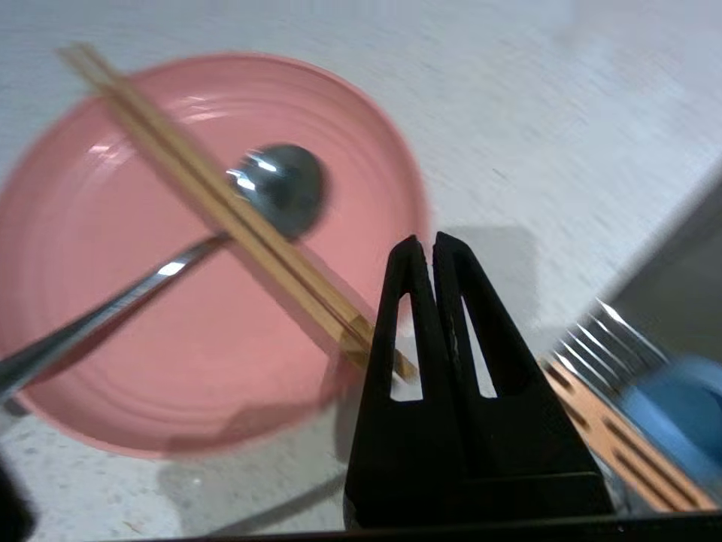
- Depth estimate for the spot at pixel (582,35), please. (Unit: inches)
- About 11.4 inches
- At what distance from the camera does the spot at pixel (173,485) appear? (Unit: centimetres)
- About 20.8 centimetres
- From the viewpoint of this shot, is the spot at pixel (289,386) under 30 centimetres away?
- Yes
